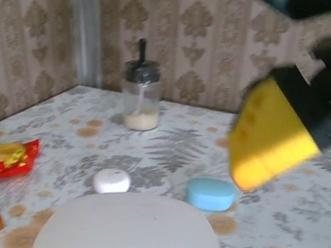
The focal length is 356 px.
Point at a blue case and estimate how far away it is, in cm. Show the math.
Location: (210, 194)
Opposite edges: (186, 195), (236, 195)
Apparent size = 236 - 186 = 50 px
Real size ≈ 5.7 cm
Distance = focal length × real size / apparent size = 356 × 5.7 / 50 = 40.6 cm
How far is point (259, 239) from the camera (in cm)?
38.5
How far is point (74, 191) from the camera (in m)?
0.467
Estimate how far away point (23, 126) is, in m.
0.647
